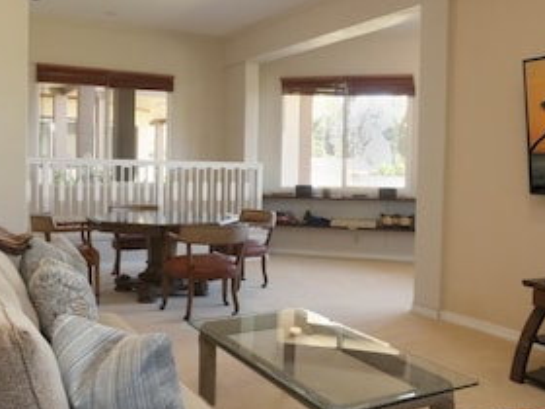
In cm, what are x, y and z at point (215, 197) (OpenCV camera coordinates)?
(-68, -10, 684)

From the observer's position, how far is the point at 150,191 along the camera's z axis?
653cm

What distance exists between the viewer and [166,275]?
4.62 meters

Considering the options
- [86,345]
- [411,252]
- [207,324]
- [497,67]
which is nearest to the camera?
[86,345]

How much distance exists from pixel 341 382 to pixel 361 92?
5.38m

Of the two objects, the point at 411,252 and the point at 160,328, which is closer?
the point at 160,328

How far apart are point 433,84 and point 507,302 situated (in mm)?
1661

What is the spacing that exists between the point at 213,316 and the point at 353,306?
1198 mm

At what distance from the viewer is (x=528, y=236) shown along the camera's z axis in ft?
12.8

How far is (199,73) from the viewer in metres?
7.58

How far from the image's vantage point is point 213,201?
6.83 metres

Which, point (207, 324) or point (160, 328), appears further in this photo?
point (160, 328)

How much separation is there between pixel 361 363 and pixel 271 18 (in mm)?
4880

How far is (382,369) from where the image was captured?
2.61m

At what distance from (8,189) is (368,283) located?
3.86 meters

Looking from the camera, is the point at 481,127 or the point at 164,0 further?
the point at 164,0

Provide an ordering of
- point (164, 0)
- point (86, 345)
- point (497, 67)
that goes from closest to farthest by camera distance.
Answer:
point (86, 345)
point (497, 67)
point (164, 0)

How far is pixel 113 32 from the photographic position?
694 centimetres

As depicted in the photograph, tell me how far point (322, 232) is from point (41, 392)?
19.9 feet

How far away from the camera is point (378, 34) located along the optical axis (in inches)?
280

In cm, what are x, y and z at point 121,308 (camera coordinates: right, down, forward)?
(-120, 80, 469)

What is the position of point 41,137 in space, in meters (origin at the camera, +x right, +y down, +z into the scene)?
(-2.97, -0.88, 7.32)

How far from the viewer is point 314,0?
19.1 ft
